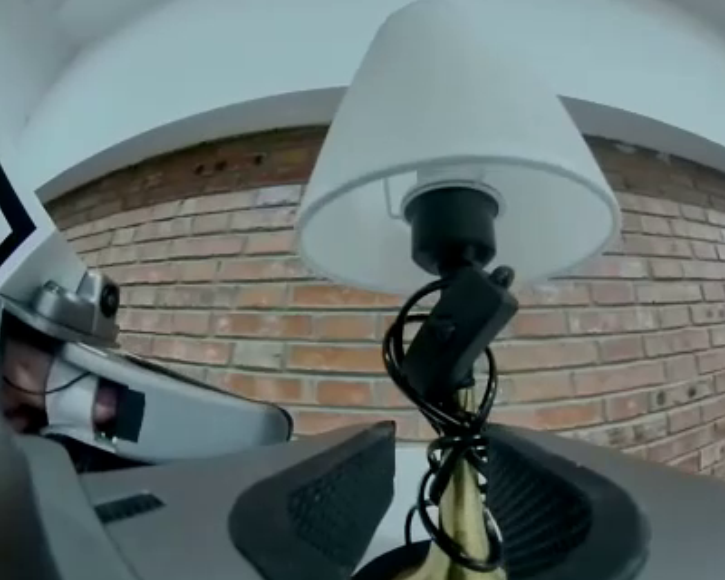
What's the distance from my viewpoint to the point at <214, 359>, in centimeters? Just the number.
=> 55.9
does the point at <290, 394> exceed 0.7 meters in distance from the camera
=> no
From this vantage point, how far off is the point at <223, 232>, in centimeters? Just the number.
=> 63.6
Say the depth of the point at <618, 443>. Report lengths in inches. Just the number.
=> 13.1
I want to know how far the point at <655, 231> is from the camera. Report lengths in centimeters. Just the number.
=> 40.5
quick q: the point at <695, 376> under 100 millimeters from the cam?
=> no
